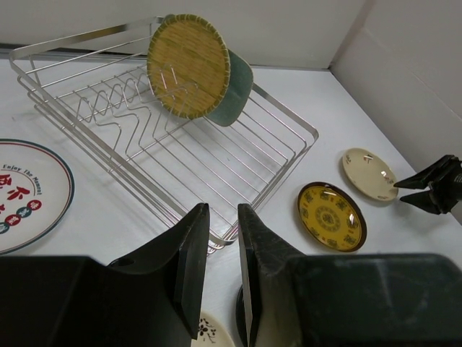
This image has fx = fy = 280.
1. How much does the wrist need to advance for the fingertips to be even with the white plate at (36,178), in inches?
7 inches
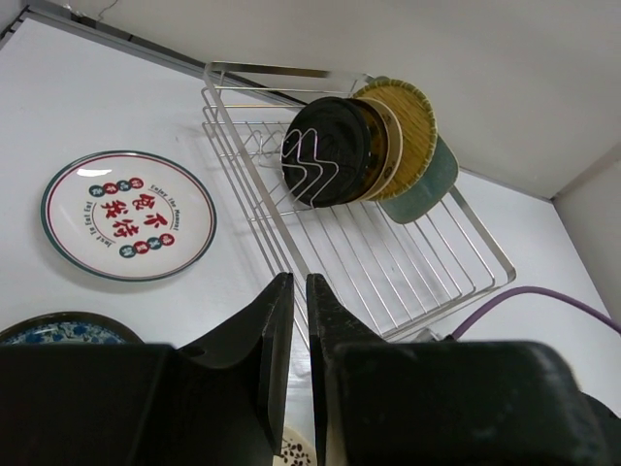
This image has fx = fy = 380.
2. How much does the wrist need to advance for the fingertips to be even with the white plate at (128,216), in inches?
8 inches
